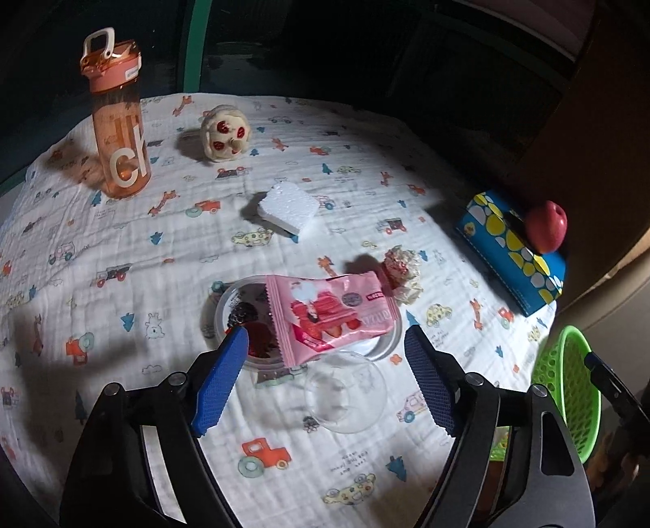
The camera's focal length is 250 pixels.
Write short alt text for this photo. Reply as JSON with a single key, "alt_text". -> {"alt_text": "A robot gripper with blue pads reaches over a table covered in a patterned white cloth with assorted small items on it."}
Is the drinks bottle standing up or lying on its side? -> The bottle is standing upright.
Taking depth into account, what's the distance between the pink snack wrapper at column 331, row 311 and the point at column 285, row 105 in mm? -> About 515 millimetres.
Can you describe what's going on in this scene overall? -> A black gripper with blue ridged pads is held open over a table covered with a white cloth printed with vehicles, animals and trees. On the cloth are an orange bottle, a white block, a pink packet resting on a round dish, a clear round item and a blue patterned box with a red fruit-like object by it. The background is dark, and a green basket sits off to the right.
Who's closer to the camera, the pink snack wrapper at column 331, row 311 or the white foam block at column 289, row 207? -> The pink snack wrapper is in front.
